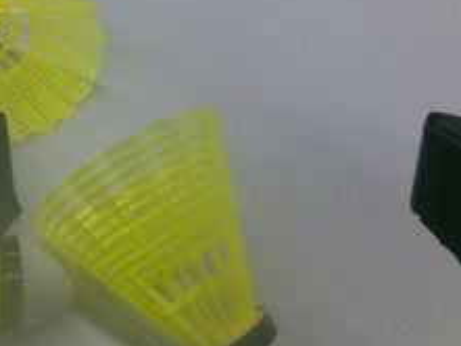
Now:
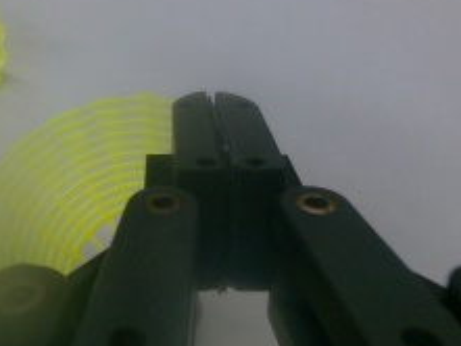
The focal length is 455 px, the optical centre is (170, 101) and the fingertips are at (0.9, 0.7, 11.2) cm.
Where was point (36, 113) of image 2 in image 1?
[132, 129]
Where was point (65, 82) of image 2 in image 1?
[161, 96]
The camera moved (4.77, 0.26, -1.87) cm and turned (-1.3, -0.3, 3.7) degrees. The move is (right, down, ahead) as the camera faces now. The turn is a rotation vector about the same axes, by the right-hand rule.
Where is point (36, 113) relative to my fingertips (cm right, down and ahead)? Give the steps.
Match in image 1: (132, 129)
Lens distortion: small
With the camera's turn undone = (132, 129) rotated by (1.3, 0.3, -3.7) degrees = (136, 121)
Parallax in x = 136 - 36 = 100 px
Pixels from centre = 136 - 170 = -34 px
Depth = (focal length * move right - pixels from centre * move ahead) / parallax = (455 * 4.77 - (-34) * (-1.87)) / 100 = (2170.35 - 63.58) / 100 = 2106.77 / 100 = 21.1 cm
Right of the camera = (x - centre x) * depth / focal length = (36 - 170) * 21.1 / 455 = -6.2 cm
Down from the camera = (y - centre y) * depth / focal length = (113 - 101) * 21.1 / 455 = 0.6 cm
Offset = (right, down, depth) - fingertips = (-6.2, 0.6, 21.1) - (0.9, 0.7, 11.2) = (-7.1, -0.1, 9.9) cm
Between the fingers? no
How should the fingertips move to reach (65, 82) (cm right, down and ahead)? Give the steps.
Match in image 1: (161, 96)
Lens distortion: small
With the camera's turn undone = (161, 96) rotated by (1.3, 0.3, -3.7) degrees = (163, 86)
Parallax in x = 163 - 65 = 98 px
Pixels from centre = 163 - 170 = -7 px
Depth = (focal length * move right - pixels from centre * move ahead) / parallax = (455 * 4.77 - (-7) * (-1.87)) / 98 = (2170.35 - 13.09) / 98 = 2157.26 / 98 = 22.0 cm
Right of the camera = (x - centre x) * depth / focal length = (65 - 170) * 22.0 / 455 = -5.1 cm
Down from the camera = (y - centre y) * depth / focal length = (82 - 101) * 22.0 / 455 = -0.9 cm
Offset = (right, down, depth) - fingertips = (-5.1, -0.9, 22.0) - (0.9, 0.7, 11.2) = (-6.0, -1.6, 10.8) cm
Between the fingers? no
